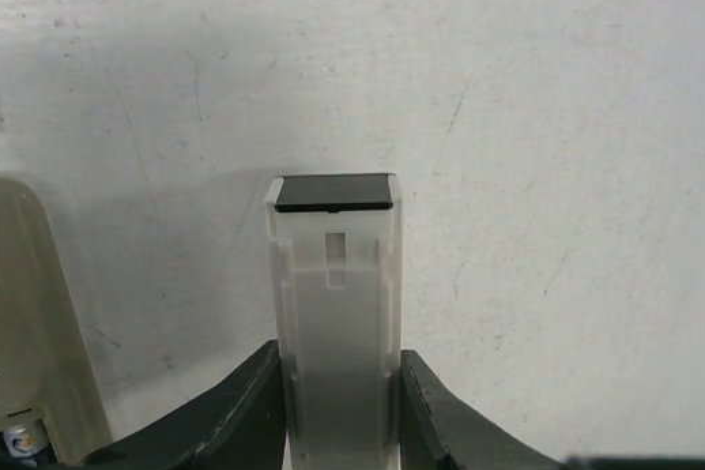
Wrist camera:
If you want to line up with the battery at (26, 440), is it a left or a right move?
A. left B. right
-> A
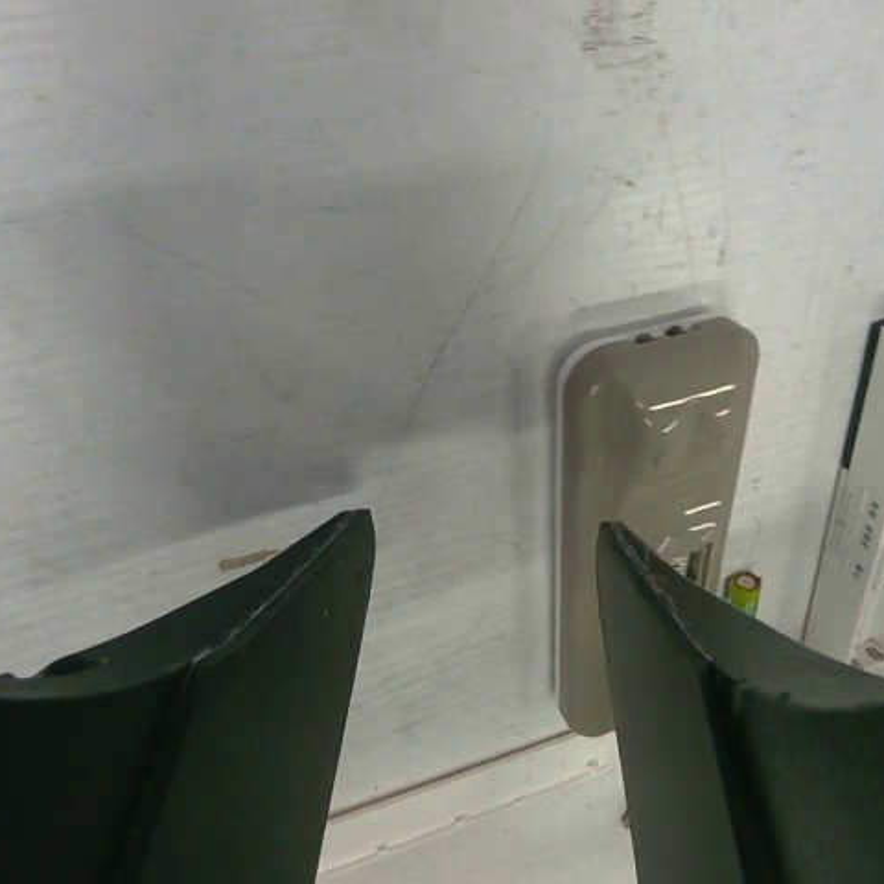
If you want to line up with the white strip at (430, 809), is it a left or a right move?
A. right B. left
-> B
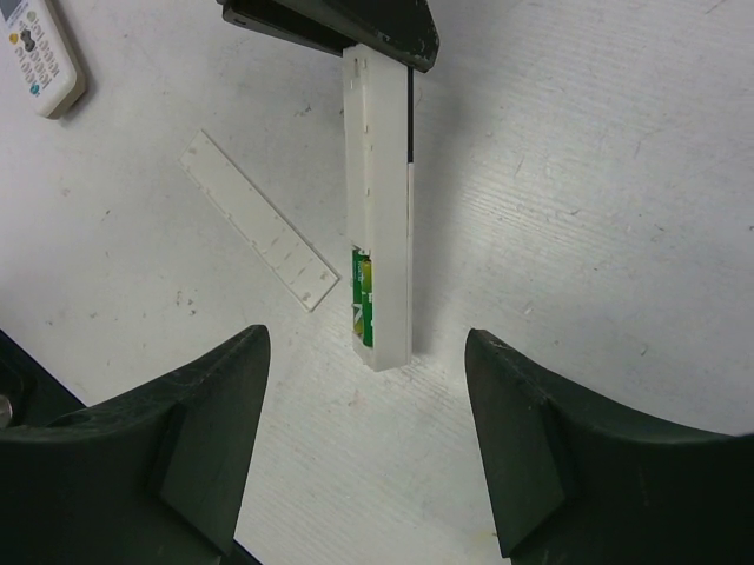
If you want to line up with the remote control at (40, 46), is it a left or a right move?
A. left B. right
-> A
